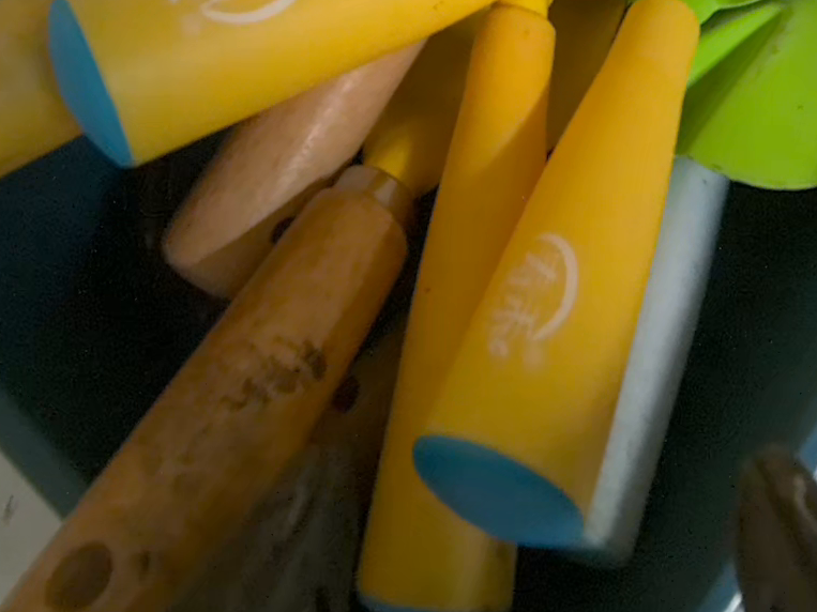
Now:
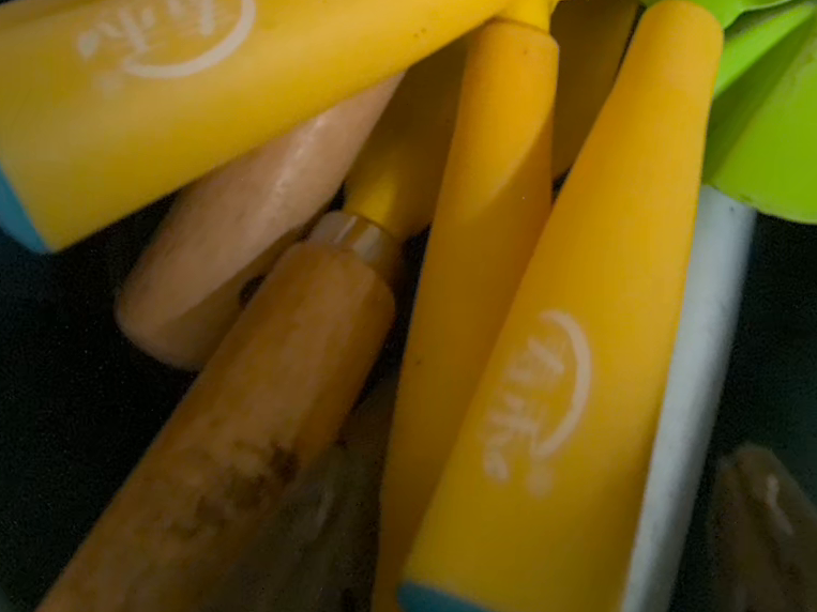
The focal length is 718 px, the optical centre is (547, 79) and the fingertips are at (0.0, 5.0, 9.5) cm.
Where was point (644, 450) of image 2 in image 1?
[620, 363]
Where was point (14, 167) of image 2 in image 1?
[115, 86]
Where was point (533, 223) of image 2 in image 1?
[530, 176]
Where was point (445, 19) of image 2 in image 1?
out of view
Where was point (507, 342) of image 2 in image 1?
[508, 260]
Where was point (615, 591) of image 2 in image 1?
[593, 469]
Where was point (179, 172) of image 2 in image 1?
[239, 105]
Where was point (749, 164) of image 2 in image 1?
[719, 138]
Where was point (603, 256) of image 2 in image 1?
[591, 195]
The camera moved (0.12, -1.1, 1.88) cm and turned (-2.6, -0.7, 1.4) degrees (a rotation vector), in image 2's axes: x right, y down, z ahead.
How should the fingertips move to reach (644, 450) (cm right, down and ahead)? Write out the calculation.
In image 1: (620, 363)
Lens distortion: small
With the camera's turn undone = (620, 363) rotated by (2.6, 0.7, -1.4) degrees = (634, 324)
Disparity in y = 324 − 450 = -126 px
Pixels from centre = 324 − 79 = 245 px
Depth = (focal length × move down − pixels from centre × move ahead) / disparity = (718 × (-1.1) − 245 × 1.88) / (-126) = (-789.8 − 460.6) / (-126) = -1250.4 / (-126) = 9.9 cm
Right of the camera ≈ 1.3 cm
Down from the camera ≈ 4.8 cm
From the fingertips = (right, down, depth) − fingertips = (1.3, 4.8, 9.9) − (0.0, 5.0, 9.5) = (1.3, -0.2, 0.4) cm
Is that point where the fingertips would close? yes
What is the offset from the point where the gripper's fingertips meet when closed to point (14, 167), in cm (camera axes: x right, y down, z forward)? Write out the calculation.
In image 1: (115, 86)
Lens distortion: small
With the camera's turn undone = (115, 86) rotated by (2.6, 0.7, -1.4) degrees = (127, 64)
Disparity in x = 127 − 14 = 113 px
Pixels from centre = 127 − 547 = -420 px
Depth = (focal length × move right − pixels from centre × move ahead) / disparity = (718 × 0.12 − (-420) × 1.88) / 113 = (86.16 − (-789.6)) / 113 = 875.76 / 113 = 7.8 cm
Right of the camera = (x − centre x) × depth / focal length = (14 − 547) × 7.8 / 718 = -5.8 cm
Down from the camera = (y − centre y) × depth / focal length = (167 − 79) × 7.8 / 718 = 1.0 cm
From the fingertips = (right, down, depth) − fingertips = (-5.8, 1.0, 7.8) − (0.0, 5.0, 9.5) = (-5.8, -4.0, -1.7) cm
Is that point where the fingertips would close? no
